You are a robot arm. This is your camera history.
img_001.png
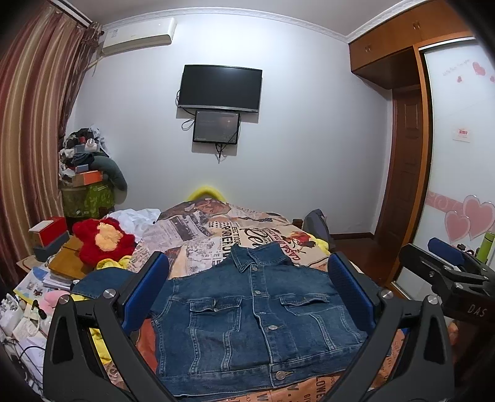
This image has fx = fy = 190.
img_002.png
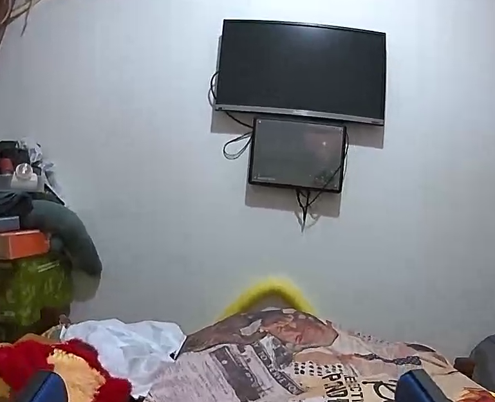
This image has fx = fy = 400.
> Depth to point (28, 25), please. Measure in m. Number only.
1.92
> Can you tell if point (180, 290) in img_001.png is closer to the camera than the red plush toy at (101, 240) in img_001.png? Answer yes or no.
yes
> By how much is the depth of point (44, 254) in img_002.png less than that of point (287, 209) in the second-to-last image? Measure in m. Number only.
0.37
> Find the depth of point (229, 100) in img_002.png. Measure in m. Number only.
1.73
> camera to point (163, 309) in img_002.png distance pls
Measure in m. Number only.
1.85
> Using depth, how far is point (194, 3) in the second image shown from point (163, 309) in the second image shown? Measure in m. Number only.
1.54
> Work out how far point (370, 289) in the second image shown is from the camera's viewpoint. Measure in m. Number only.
1.74
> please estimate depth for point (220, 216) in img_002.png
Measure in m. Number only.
1.81
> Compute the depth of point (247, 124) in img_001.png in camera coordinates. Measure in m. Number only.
1.70
